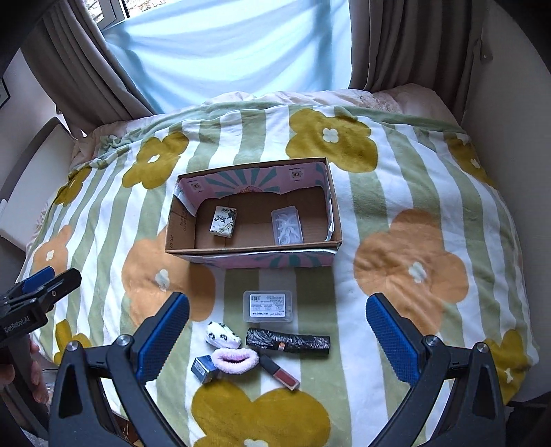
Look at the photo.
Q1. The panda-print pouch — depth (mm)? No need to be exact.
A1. Around 332 millimeters.

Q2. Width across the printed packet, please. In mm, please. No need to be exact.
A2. Around 52 millimeters.

